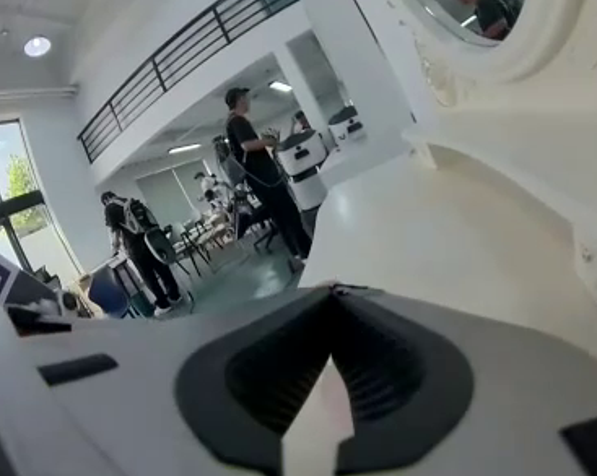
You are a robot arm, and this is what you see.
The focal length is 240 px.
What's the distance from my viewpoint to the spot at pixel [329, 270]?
38.3 centimeters from the camera.

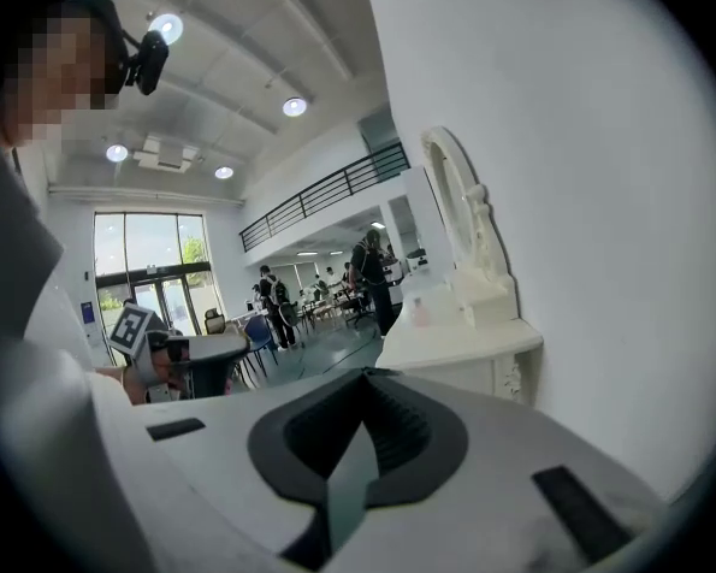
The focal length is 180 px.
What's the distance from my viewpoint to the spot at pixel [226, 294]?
515.7 centimeters from the camera.

